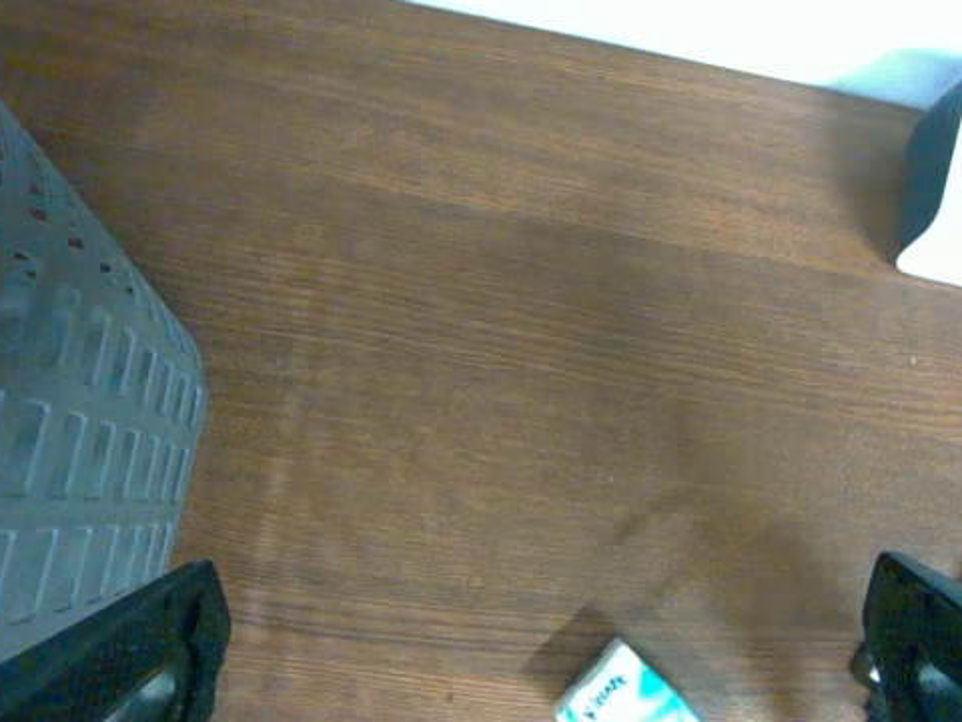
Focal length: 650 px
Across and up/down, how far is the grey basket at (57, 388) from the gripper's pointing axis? left: 159 millimetres / down: 27 millimetres
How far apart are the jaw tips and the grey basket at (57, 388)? ~196 millimetres
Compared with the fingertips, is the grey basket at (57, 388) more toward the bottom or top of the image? top
